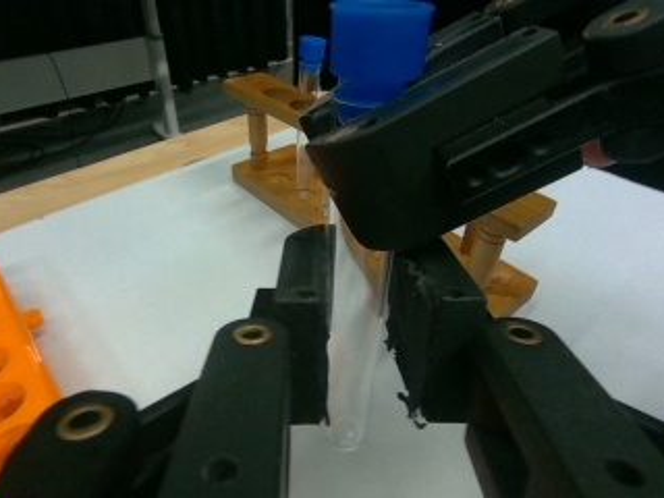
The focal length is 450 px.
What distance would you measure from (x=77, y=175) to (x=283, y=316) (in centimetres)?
42.5

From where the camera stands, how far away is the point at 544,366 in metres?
0.065

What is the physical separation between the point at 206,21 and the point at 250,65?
35.1cm

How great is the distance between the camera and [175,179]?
1.253 ft

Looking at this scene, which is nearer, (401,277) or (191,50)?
(401,277)

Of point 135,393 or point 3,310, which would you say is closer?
point 3,310

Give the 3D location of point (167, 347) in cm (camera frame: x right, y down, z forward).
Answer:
(-9.1, 5.4, 24.4)

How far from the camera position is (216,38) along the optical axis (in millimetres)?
2214

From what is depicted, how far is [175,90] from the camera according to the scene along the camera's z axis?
2200 millimetres

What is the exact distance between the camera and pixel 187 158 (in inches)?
17.77

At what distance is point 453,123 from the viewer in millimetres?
61

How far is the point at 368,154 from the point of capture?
0.062m

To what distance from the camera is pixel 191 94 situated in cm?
221.5

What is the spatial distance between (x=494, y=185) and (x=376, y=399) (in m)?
0.183

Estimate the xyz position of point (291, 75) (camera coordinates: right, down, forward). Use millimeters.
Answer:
(-225, -954, 2471)

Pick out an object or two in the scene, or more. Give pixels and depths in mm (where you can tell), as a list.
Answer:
- tube (349,343): 87 mm
- wooden stand (314,175)

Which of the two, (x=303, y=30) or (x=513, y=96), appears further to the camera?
(x=303, y=30)

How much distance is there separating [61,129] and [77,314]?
1.951 metres
